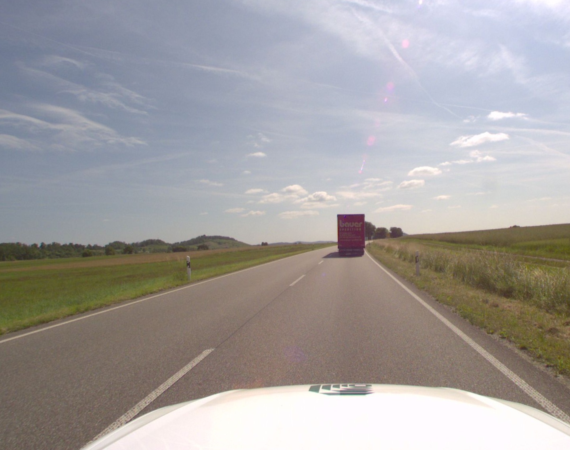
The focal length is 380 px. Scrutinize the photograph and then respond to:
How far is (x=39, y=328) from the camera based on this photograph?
321 inches

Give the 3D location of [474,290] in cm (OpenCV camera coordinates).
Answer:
(529, 180, 1005)

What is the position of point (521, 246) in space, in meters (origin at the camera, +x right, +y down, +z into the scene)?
(17.49, 1.53, 26.33)

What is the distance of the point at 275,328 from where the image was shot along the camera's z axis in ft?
22.1

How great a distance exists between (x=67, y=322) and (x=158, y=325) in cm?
220

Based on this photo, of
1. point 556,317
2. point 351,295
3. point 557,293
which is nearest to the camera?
point 556,317

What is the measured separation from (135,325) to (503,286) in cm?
865

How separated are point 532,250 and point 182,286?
22176mm

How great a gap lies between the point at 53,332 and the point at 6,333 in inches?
38.7

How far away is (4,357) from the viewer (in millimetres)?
5908

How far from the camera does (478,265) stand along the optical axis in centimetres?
1135

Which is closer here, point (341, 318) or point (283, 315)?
point (341, 318)

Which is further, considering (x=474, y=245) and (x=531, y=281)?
(x=474, y=245)

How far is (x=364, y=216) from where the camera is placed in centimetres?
3418

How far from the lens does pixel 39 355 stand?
5.87 m

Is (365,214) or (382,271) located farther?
(365,214)

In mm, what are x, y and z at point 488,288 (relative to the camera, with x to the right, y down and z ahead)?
(5800, 1765, 10204)

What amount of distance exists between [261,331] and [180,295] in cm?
619

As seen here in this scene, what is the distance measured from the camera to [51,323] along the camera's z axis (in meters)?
8.46

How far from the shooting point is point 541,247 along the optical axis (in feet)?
75.6

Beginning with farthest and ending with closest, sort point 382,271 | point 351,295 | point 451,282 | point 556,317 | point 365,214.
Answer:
1. point 365,214
2. point 382,271
3. point 451,282
4. point 351,295
5. point 556,317

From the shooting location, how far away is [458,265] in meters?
14.1

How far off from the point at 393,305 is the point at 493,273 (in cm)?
406
